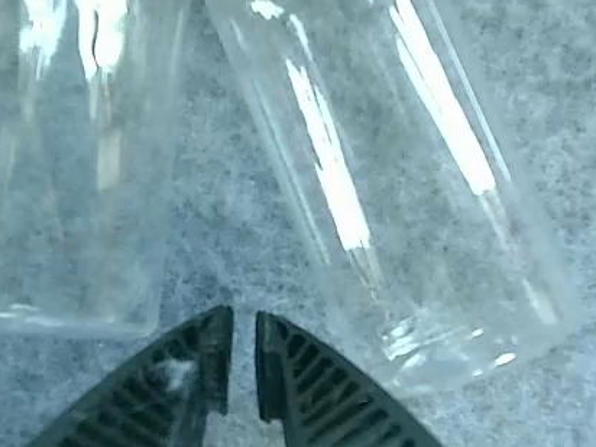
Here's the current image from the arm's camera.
### depth from camera for pixel (117,310)
13.1 cm

### Check: pixel (167,81) nearer than 8 cm to camera? Write 1 for yes and 0 for no.
0

### Distance of pixel (75,142) from the lens?
13.3 cm

### How far into the scene is pixel (300,187), counting from the camera?
13.7 cm

